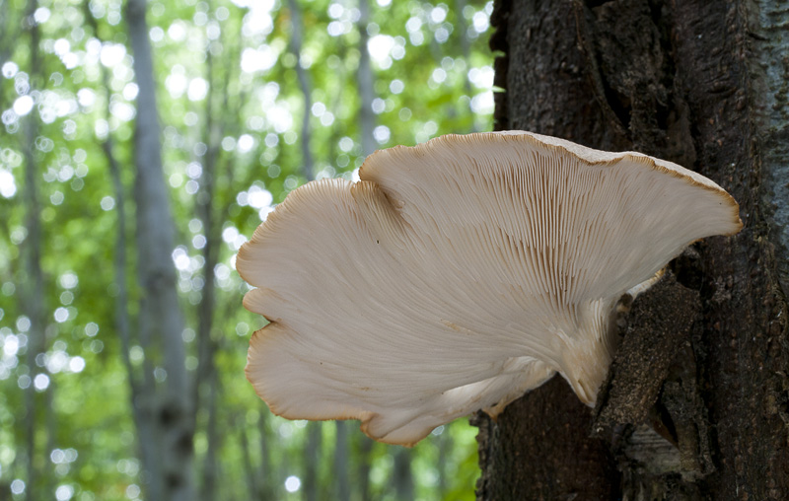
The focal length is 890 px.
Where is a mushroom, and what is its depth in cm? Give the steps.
Location: (462, 277)
Edges: (252, 340), (726, 194)
Apparent size = sqrt((726 - 252)^2 + (340 - 194)^2) = 496 px
Real size: about 13.5 cm
Depth = focal length * real size / apparent size = 890 * 13.5 / 496 = 24.2 cm
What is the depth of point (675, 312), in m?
0.254
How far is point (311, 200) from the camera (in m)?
0.226
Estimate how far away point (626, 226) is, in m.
0.232
